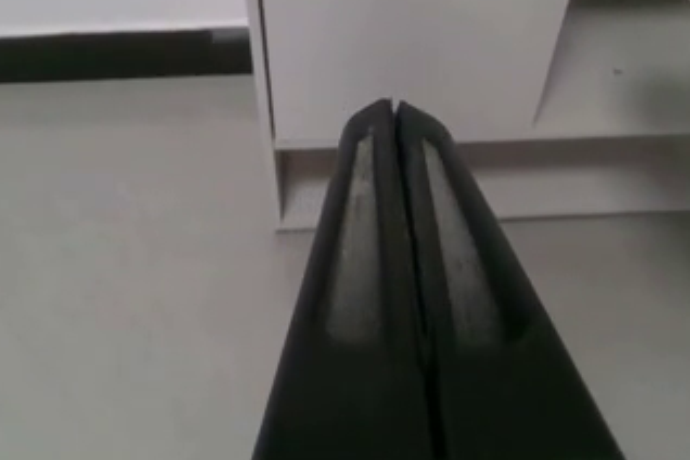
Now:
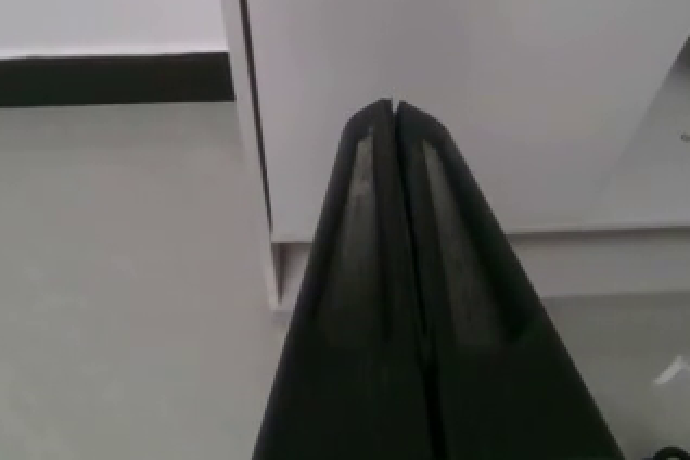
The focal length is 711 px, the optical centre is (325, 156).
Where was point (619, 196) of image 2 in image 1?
[561, 113]
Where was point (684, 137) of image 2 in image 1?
[615, 70]
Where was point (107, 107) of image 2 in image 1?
[134, 79]
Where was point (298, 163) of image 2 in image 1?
[299, 68]
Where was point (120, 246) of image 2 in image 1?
[148, 185]
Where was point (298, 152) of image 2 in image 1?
[299, 58]
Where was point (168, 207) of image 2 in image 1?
[188, 155]
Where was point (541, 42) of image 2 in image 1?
out of view
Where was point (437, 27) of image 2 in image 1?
out of view
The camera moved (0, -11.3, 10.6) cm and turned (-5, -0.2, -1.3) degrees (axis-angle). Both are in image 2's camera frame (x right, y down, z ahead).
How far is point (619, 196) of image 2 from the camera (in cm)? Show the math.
In image 1: (561, 113)
Lens distortion: small
With the camera's turn undone = (561, 113) rotated by (5, 0.2, 1.3) degrees = (567, 56)
Parallax in y = 56 - 196 = -140 px
Pixels from centre = 56 - 156 = -100 px
Depth = (focal length * move down - pixels from centre * move ahead) / parallax = (711 * (-11.3) - (-100) * 10.6) / (-140) = (-8034.3 - (-1060)) / (-140) = -6974.3 / (-140) = 49.8 cm
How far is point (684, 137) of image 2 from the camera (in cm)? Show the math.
In image 1: (615, 70)
Lens distortion: small
With the camera's turn undone = (615, 70) rotated by (5, 0.2, 1.3) degrees = (625, 13)
Parallax in y = 13 - 137 = -124 px
Pixels from centre = 13 - 156 = -143 px
Depth = (focal length * move down - pixels from centre * move ahead) / parallax = (711 * (-11.3) - (-143) * 10.6) / (-124) = (-8034.3 - (-1515.8)) / (-124) = -6518.5 / (-124) = 52.6 cm
